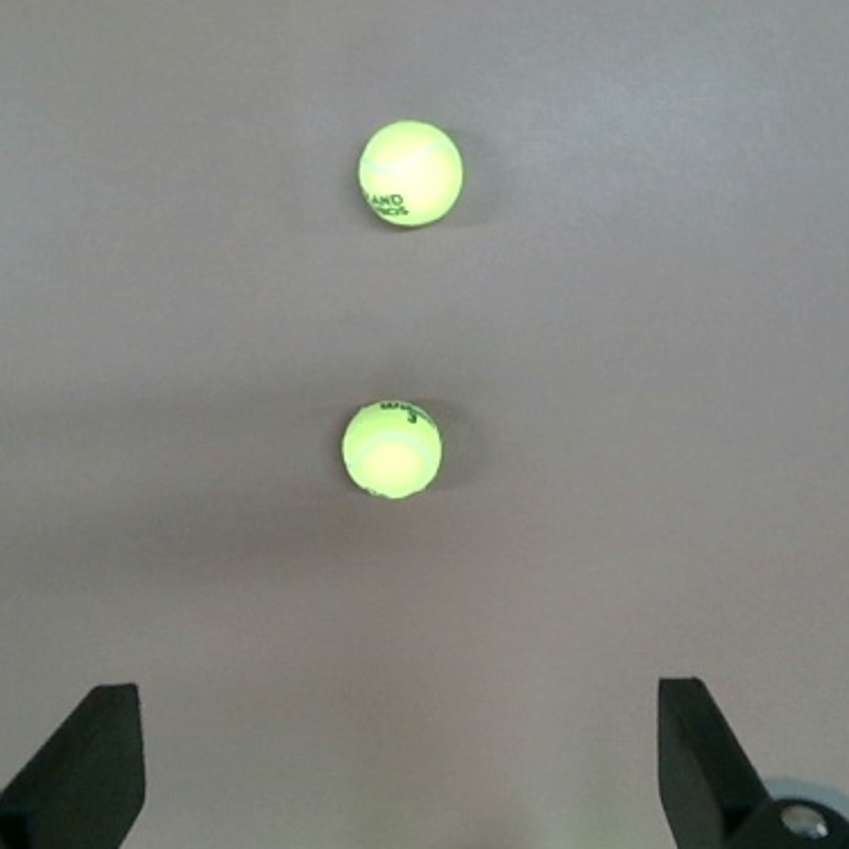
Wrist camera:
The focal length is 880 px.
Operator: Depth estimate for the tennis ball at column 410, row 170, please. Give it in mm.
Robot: 554 mm.
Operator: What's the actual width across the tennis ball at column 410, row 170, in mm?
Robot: 67 mm.
